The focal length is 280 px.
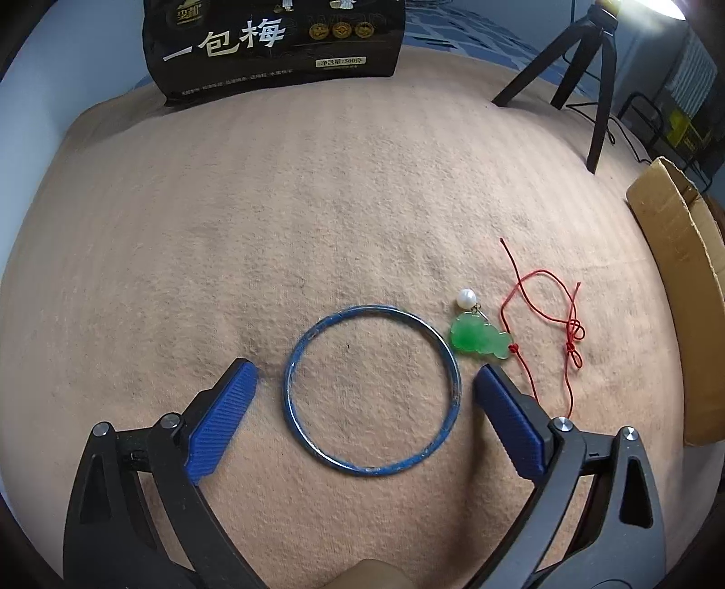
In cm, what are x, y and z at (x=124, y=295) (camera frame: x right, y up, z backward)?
(-13.0, -0.5, -11.0)

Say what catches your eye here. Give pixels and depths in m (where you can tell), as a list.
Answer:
- bangle (372,390)
- loose red cord (550,317)
- green jade pendant (477,339): 0.112 m
- tan blanket (316,204): 0.139 m

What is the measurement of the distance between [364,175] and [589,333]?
0.518ft

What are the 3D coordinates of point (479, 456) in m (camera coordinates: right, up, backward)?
(0.048, -0.070, -0.092)

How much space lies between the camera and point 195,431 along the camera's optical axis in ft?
0.199

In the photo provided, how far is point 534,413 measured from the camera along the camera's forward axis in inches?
2.73

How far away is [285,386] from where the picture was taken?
0.332ft

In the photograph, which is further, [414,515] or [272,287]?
[272,287]

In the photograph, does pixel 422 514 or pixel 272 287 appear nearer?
pixel 422 514

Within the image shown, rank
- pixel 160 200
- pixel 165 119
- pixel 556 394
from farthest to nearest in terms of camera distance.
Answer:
pixel 165 119
pixel 160 200
pixel 556 394

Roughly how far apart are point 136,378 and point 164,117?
24.1 cm

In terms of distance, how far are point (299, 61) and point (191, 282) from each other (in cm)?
20.9

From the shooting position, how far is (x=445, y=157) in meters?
0.163

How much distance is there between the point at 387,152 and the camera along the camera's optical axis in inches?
6.32

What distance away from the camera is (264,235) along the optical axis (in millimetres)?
130

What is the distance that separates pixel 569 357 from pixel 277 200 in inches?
6.85

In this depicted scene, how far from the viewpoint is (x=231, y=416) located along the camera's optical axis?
0.265 feet

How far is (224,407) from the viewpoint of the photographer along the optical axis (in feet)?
0.254
